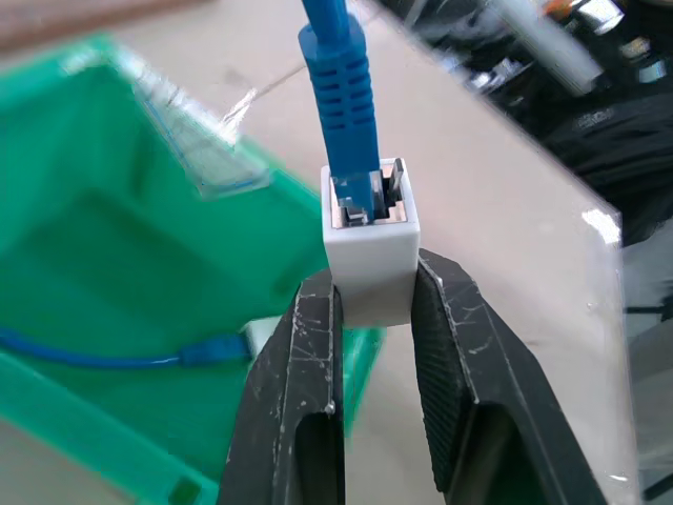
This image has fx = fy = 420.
- Is the separation between the white coupler at <367, 259> and the camera under 4 cm? Write 1 for yes and 0 for no.
- 0
- How far from the camera would you say pixel <441, 273> is? No need to be exact.
- 8 cm.
- What's the camera's distance to pixel <565, 321>? No need to be exact.
- 34 cm.
- Which one is farther, camera-wise: pixel <359, 42> or pixel <615, 366>?
- Pixel <615, 366>.
- Which is farther out, pixel <217, 129> or pixel <595, 207>?
- Pixel <595, 207>.
